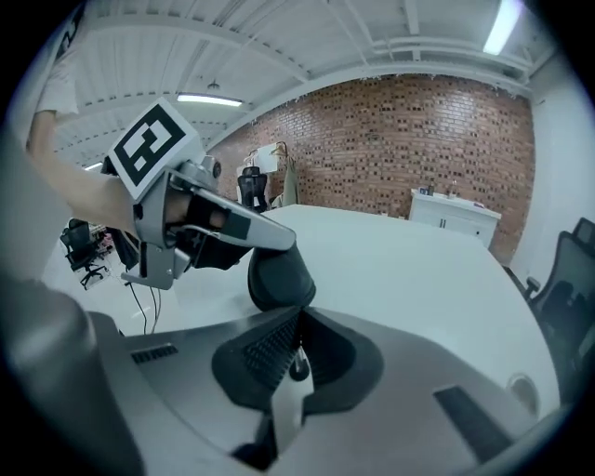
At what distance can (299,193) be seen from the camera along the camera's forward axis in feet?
8.543

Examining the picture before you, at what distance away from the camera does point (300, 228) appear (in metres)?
0.417

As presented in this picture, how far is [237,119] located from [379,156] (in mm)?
3708

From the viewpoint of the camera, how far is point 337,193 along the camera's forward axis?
2167mm

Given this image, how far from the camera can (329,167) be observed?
6.818ft

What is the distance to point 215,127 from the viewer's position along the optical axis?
11.070 ft

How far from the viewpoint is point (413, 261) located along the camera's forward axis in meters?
0.230

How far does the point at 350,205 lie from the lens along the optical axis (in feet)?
6.870

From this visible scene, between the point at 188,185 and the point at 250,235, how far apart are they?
67 millimetres

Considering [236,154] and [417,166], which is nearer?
[417,166]

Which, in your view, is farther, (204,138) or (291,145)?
(204,138)

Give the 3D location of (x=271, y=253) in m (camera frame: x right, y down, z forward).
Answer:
(-0.031, 0.015, 0.144)

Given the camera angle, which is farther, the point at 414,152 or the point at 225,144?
the point at 225,144

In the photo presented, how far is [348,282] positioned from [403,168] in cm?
201.4

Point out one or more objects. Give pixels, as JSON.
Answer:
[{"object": "small dark knob", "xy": [297, 368]}]

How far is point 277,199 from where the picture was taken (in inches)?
88.35

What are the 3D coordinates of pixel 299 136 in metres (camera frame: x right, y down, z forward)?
(-0.018, -1.804, 2.154)

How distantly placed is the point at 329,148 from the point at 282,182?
117.3 centimetres
